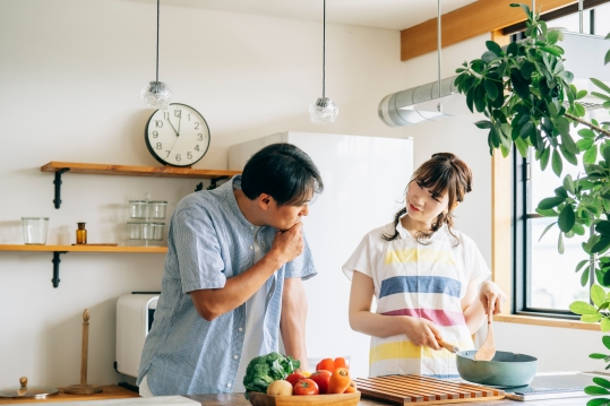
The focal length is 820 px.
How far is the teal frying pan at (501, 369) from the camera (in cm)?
228.9
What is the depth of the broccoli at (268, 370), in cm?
183.4
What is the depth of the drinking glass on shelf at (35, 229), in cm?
418.0
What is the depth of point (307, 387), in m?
1.77
